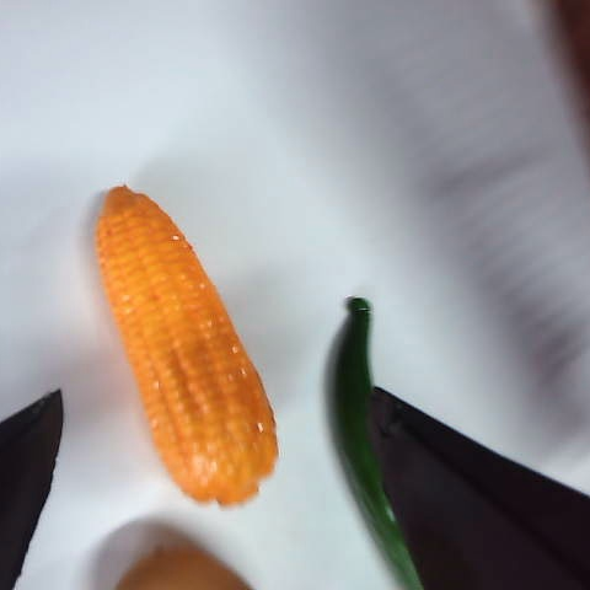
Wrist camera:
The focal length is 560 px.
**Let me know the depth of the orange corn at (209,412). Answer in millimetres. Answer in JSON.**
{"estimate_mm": 197}

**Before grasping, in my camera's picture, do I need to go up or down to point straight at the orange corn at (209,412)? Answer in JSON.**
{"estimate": "down"}

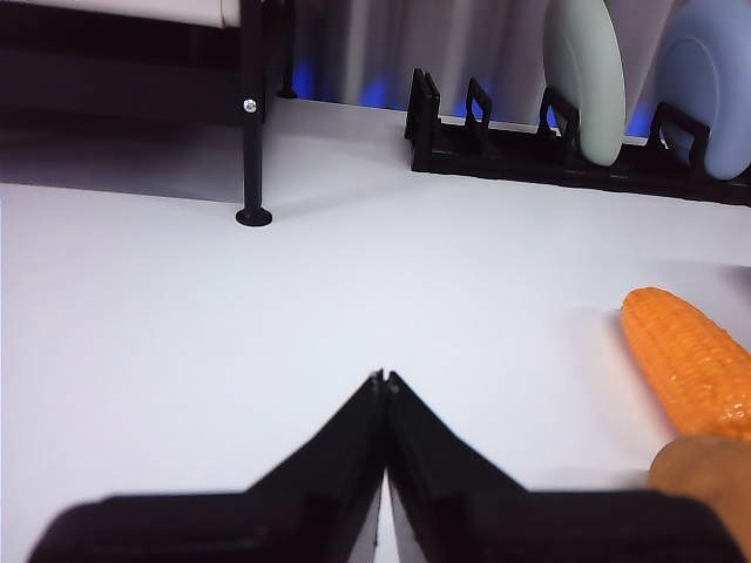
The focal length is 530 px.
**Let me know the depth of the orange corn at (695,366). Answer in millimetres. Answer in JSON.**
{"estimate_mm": 270}

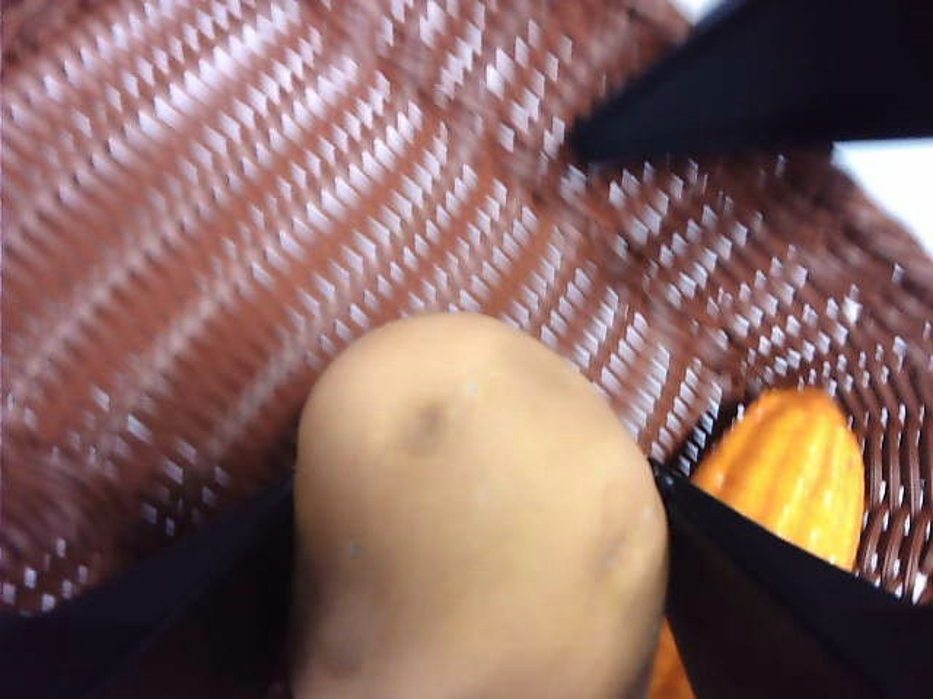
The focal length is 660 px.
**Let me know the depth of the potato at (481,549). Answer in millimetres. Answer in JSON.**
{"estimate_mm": 86}

